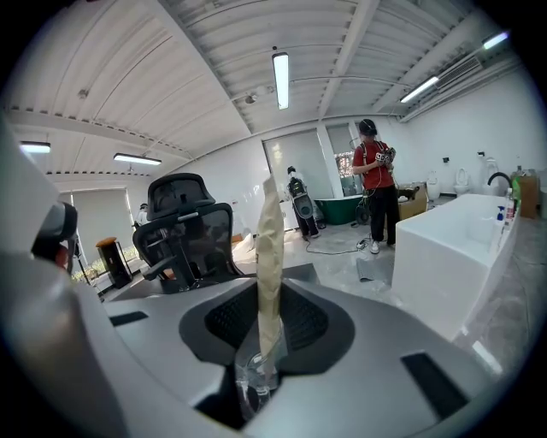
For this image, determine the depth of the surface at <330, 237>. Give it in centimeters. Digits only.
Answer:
224.9
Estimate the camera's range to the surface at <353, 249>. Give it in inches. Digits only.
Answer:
64.3
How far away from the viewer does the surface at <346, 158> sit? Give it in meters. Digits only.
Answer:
3.146
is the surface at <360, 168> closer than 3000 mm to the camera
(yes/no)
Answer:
Yes.
